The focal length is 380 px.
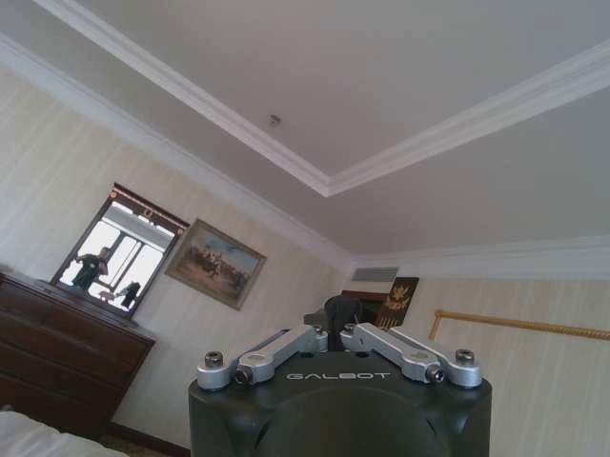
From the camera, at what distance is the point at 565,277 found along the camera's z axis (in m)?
2.042

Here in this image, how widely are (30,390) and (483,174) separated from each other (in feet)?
10.200

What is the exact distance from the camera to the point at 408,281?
3131 mm

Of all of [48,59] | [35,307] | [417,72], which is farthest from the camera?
[48,59]

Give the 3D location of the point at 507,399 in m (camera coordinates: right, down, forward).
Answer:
(1.051, 0.869, 1.956)

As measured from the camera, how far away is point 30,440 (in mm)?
1249

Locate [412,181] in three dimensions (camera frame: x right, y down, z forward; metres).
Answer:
(0.638, -0.315, 2.274)

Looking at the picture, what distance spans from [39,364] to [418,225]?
279.8 cm

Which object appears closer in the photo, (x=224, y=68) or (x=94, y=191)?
(x=224, y=68)

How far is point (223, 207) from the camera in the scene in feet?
11.789

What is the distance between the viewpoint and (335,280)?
4028 millimetres

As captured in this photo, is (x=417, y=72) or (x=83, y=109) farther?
(x=83, y=109)

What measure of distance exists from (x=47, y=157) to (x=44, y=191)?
280mm

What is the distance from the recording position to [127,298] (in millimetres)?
3152

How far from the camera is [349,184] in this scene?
105.68 inches

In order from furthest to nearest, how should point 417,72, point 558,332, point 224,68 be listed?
point 224,68 → point 558,332 → point 417,72

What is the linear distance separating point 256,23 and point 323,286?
2.711 meters

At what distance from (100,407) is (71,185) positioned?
5.740 ft

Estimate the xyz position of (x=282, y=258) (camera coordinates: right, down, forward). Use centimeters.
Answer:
(-24.1, 25.2, 380.1)

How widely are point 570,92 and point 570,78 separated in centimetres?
5.1

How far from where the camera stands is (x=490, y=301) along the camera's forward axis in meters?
2.373

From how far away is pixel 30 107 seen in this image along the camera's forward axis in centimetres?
299.1

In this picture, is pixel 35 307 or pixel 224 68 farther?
pixel 35 307
